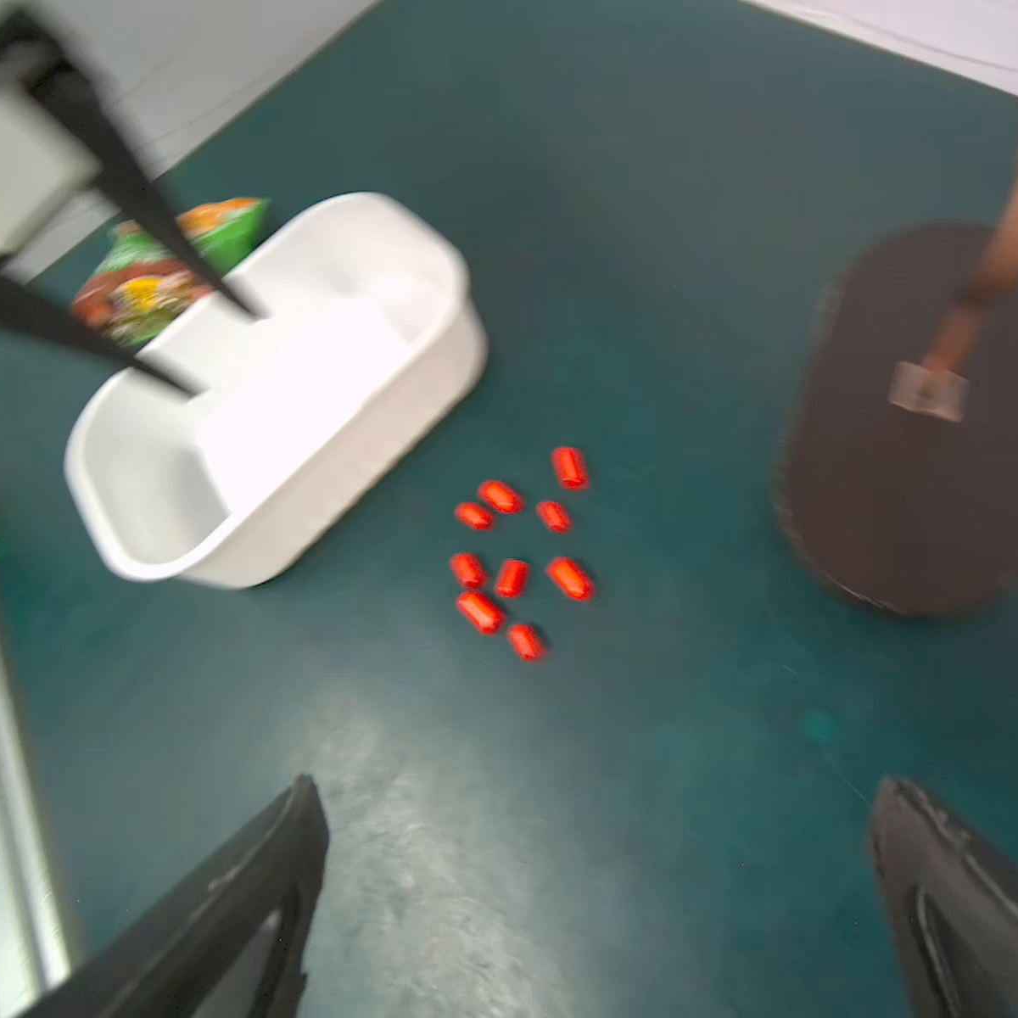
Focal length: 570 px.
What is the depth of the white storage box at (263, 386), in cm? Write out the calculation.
Real size ≈ 17.2 cm
Edge pixels: (193, 307), (359, 495)
Size in pixels = √((359 - 193)² + (495 - 307)²) = 251 px
Depth = focal length · real size / size in pixels = 570 · 17.2 / 251 = 39.1 cm
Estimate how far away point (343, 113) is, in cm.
58.4
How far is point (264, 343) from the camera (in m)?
0.419
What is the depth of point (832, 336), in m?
0.331
